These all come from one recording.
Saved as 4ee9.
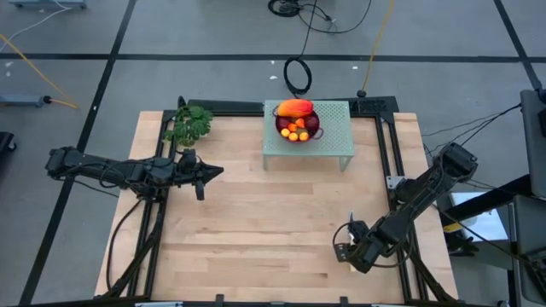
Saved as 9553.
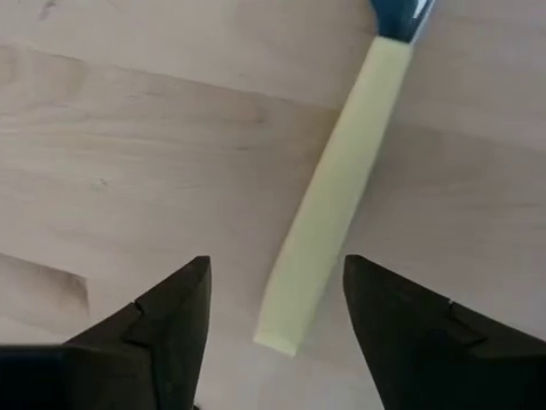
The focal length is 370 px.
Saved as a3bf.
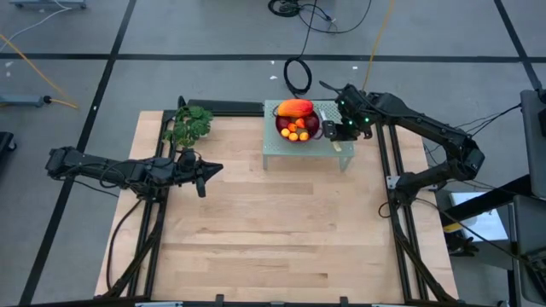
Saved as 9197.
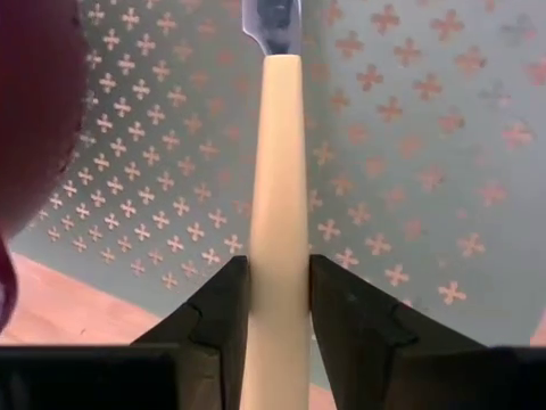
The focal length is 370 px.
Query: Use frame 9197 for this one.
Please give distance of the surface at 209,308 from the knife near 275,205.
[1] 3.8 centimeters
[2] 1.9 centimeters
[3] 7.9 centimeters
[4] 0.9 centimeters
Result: 1
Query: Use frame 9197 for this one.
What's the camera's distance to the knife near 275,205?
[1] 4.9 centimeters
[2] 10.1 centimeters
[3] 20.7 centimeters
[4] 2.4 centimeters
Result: 2
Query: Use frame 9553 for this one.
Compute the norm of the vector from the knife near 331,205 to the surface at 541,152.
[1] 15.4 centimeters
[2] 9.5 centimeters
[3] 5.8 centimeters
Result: 3
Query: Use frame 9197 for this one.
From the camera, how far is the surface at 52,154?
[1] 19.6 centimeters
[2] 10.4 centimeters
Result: 2
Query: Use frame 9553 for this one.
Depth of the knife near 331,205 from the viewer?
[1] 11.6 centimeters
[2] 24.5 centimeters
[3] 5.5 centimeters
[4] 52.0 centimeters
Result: 1
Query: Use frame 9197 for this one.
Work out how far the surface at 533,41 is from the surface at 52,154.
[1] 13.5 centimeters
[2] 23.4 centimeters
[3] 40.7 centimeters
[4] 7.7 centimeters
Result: 1
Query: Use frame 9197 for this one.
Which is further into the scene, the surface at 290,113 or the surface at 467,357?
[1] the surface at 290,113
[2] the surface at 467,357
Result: 1
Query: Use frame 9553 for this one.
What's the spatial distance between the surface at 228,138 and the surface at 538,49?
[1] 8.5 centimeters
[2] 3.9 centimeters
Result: 1
